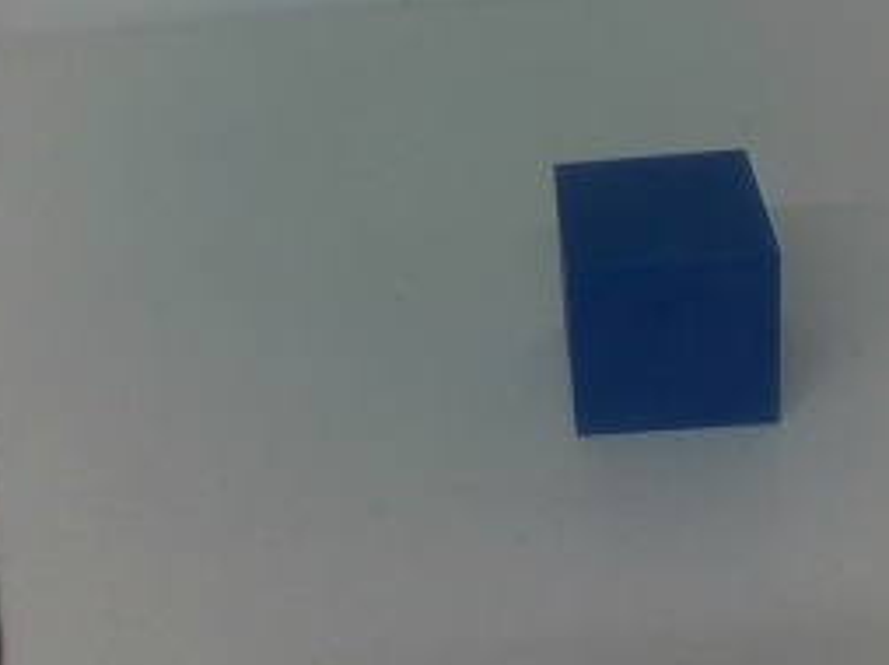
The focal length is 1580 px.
Give me the width of the blue cube, please.

50 mm

